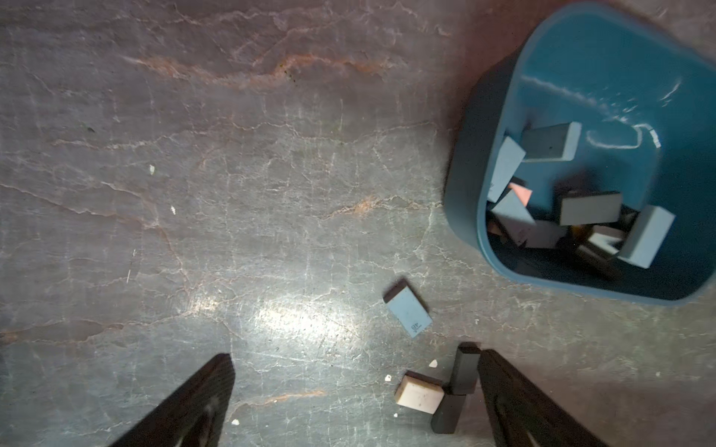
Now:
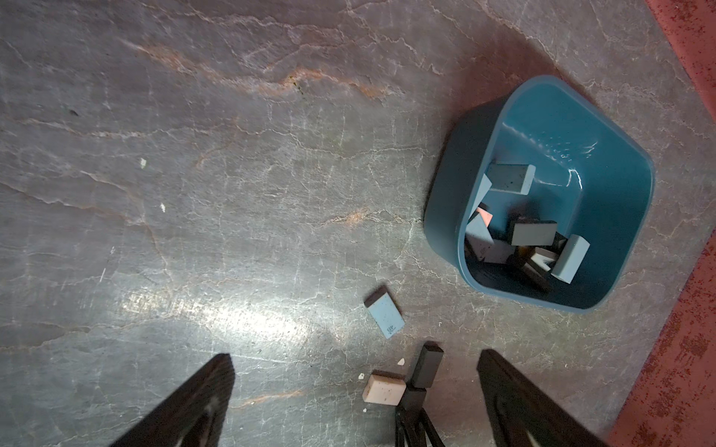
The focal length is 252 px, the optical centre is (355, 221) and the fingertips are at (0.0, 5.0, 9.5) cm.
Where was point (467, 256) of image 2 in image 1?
[502, 241]
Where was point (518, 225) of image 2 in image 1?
[567, 200]
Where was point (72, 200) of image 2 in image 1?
[98, 209]
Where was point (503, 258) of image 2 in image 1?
[552, 242]
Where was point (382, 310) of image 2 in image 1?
[404, 306]
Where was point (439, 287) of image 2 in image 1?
[472, 279]
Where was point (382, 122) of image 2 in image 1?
[385, 99]
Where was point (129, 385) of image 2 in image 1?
[161, 379]
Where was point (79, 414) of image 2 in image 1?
[122, 403]
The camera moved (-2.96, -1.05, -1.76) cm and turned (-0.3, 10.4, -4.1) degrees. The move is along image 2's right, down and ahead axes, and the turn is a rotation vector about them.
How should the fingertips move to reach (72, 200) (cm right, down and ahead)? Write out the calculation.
In image 1: (98, 209)
Lens distortion: small
Without the rotation = (98, 209) rotated by (0.3, -10.4, 4.1) degrees = (-16, 180)
Shift in x = -16 − 72 = -88 px
Pixels from centre = -16 − 355 = -371 px
Depth = (focal length × move right − pixels from centre × move ahead) ÷ shift = (252 × (-2.96) − (-371) × (-1.76)) ÷ (-88) = (-745.92 − 652.96) ÷ (-88) = -1398.88 ÷ (-88) = 15.9 cm
Right of the camera = (x − centre x) × depth ÷ focal length = (72 − 355) × 15.9 ÷ 252 = -17.9 cm
Down from the camera = (y − centre y) × depth ÷ focal length = (200 − 221) × 15.9 ÷ 252 = -1.3 cm
Offset = (right, down, depth) − fingertips = (-17.9, -1.3, 15.9) − (0.0, 5.0, 9.5) = (-17.9, -6.3, 6.4) cm
If I closed now, would that point be between the fingertips? no
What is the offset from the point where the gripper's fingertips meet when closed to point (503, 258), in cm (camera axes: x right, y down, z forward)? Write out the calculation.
In image 1: (552, 242)
Lens distortion: small
Without the rotation = (552, 242) rotated by (0.3, -10.4, 4.1) degrees = (485, 249)
Shift in x = 485 − 503 = -18 px
Pixels from centre = 485 − 355 = 130 px
Depth = (focal length × move right − pixels from centre × move ahead) ÷ shift = (252 × (-2.96) − 130 × (-1.76)) ÷ (-18) = (-745.92 − (-228.8)) ÷ (-18) = -517.12 ÷ (-18) = 28.7 cm
Right of the camera ≈ 17.0 cm
Down from the camera ≈ 3.9 cm
Offset = (right, down, depth) − fingertips = (17.0, 3.9, 28.7) − (0.0, 5.0, 9.5) = (17.0, -1.1, 19.2) cm
If I closed now, would that point be between the fingertips? no
